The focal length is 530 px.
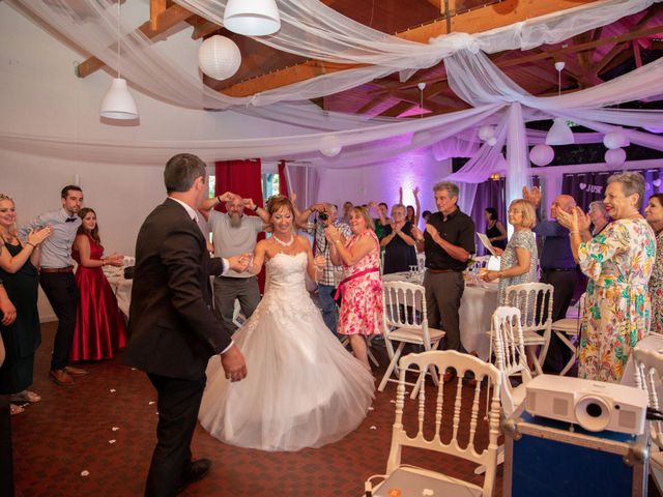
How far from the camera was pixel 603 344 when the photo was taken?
2.90m

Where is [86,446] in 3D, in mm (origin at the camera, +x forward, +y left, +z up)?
(3229, 1497, -1213)

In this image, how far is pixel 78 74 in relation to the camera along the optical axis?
7191mm

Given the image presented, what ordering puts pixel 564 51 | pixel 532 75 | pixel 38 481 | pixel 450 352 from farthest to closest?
pixel 532 75, pixel 564 51, pixel 38 481, pixel 450 352

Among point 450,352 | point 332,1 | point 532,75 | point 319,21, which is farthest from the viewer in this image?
point 532,75

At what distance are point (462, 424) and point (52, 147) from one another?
433 centimetres

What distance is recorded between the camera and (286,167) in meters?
9.52

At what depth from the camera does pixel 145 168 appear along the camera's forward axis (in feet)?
26.1

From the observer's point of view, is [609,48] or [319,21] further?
[609,48]

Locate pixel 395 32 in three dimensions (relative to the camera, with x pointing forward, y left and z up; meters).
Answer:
(4.90, -0.59, 2.00)

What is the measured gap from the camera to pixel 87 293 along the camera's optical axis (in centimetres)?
496

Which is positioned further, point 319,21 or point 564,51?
point 564,51

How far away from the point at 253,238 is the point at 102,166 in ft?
11.1

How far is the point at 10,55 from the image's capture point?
6.64 meters

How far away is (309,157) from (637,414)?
5579 millimetres

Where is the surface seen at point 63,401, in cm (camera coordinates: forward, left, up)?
(400, 203, -116)

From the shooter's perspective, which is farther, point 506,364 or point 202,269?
point 506,364

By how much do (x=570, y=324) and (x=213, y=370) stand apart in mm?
2985

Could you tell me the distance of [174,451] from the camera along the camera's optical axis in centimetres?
229

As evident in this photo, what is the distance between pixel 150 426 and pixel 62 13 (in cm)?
279

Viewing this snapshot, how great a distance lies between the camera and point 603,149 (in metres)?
11.7

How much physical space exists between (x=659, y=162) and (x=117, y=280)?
10.7m

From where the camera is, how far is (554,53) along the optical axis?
6.64 meters
